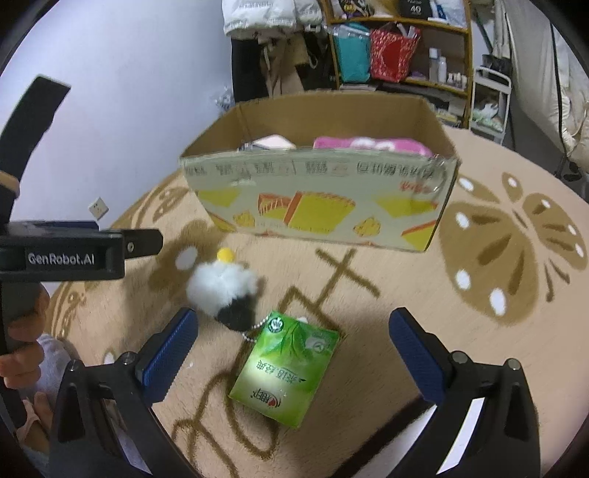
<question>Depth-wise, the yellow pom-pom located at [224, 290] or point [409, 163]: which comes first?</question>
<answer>point [409, 163]</answer>
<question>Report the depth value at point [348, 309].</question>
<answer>183 mm</answer>
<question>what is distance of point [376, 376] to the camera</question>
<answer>143 mm</answer>
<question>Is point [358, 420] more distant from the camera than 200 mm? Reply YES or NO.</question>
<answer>NO</answer>
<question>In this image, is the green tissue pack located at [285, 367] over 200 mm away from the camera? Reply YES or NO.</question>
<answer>NO</answer>
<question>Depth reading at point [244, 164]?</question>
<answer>171 mm</answer>
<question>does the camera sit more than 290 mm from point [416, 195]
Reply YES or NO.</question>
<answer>NO</answer>
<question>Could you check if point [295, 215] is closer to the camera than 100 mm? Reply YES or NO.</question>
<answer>NO</answer>
